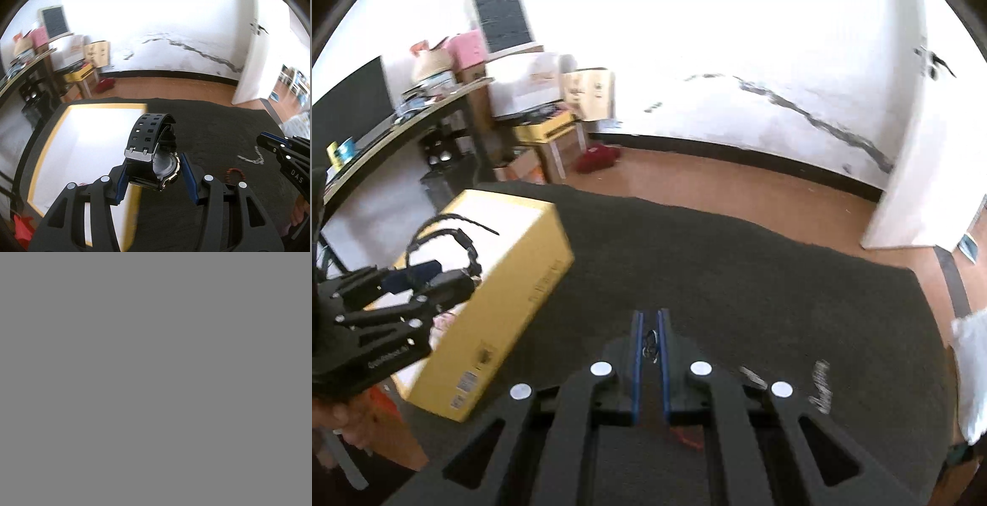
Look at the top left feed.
The camera's distance to the dark patterned cloth at x=213, y=135 comes out to 34 centimetres.
Between pixel x=222, y=159 and pixel x=170, y=174, the object deeper in the scene is pixel x=222, y=159.
In this image, the depth of the black watch at x=153, y=149 is roughly 8 centimetres.
distance from pixel x=83, y=82 to the dark patterned cloth at x=213, y=135 is roughly 131 centimetres
